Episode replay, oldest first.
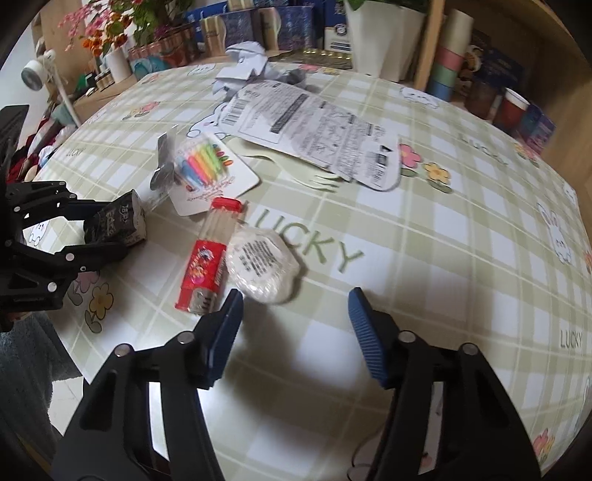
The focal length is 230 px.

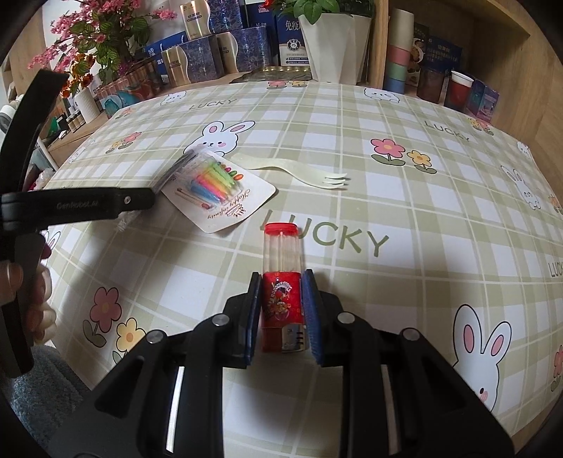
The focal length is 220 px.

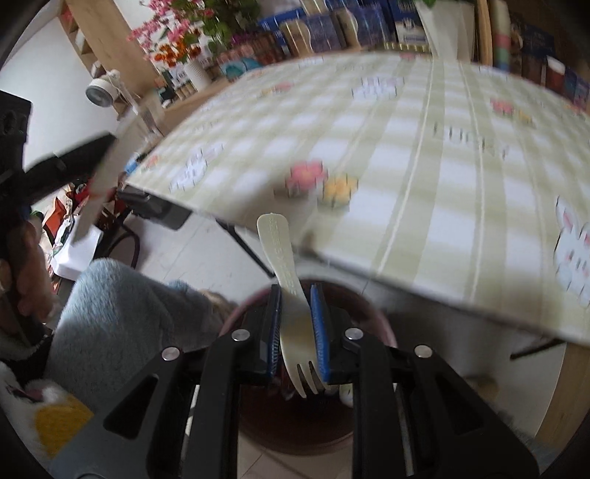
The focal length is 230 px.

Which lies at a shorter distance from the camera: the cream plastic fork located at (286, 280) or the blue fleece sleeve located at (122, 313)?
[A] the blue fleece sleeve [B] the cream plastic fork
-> B
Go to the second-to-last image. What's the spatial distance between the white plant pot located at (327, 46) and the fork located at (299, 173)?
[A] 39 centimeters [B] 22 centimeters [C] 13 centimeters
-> A
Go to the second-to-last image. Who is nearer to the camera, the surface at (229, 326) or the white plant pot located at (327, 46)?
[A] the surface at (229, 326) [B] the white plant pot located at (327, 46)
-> A
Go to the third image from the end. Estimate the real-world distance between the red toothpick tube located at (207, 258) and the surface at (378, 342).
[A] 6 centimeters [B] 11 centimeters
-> B
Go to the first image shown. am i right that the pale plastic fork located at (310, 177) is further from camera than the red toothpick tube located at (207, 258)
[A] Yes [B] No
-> A
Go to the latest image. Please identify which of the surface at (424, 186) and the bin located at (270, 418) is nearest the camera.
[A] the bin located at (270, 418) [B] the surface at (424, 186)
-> B
